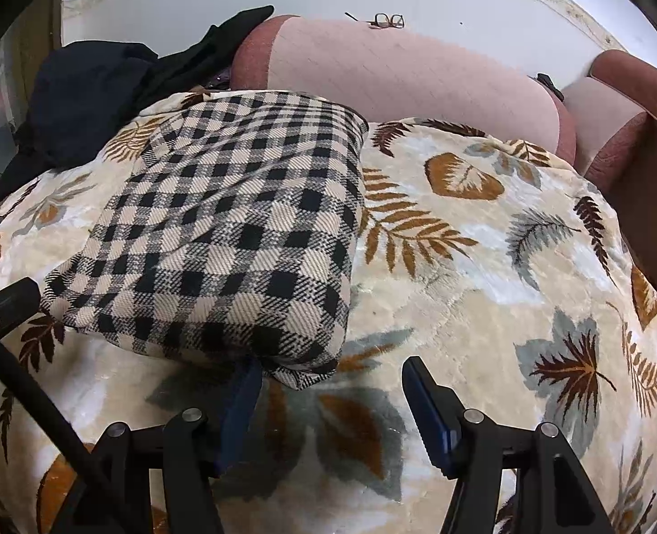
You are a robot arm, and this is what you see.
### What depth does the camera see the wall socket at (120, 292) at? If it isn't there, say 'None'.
None

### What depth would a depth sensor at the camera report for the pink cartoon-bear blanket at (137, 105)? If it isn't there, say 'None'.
None

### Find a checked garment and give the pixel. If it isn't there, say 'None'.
(228, 229)

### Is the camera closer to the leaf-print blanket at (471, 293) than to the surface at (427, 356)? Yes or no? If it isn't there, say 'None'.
no

